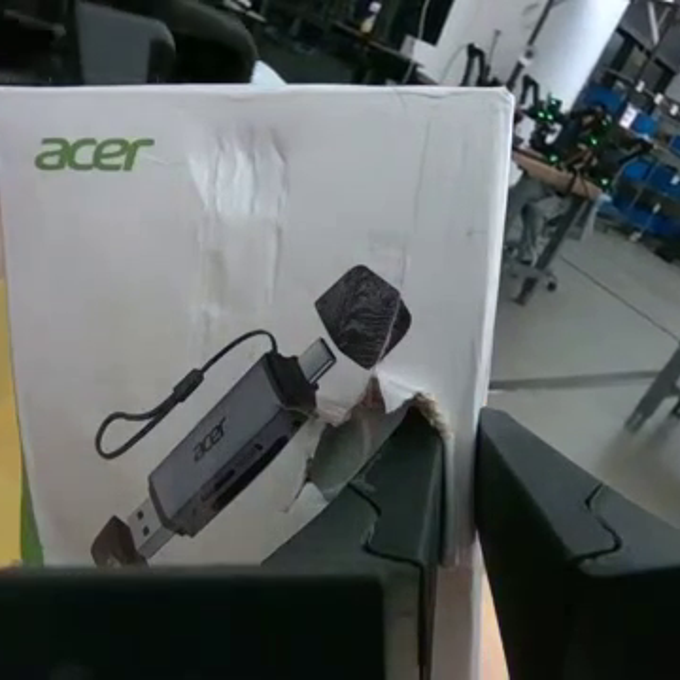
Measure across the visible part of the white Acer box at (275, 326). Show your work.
Real size ~ 8.1 cm
Endpoints: (10, 326), (492, 326)
Size in pixels = 492 - 10 = 482 px
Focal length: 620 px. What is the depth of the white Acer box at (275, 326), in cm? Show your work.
Depth = focal length * real size / size in pixels = 620 * 8.1 / 482 = 10.4 cm
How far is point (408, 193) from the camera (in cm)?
9.4
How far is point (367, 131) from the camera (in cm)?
9.3
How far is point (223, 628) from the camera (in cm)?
3.6
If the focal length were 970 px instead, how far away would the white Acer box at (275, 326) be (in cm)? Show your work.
Depth = focal length * real size / size in pixels = 970 * 8.1 / 482 = 16.3 cm
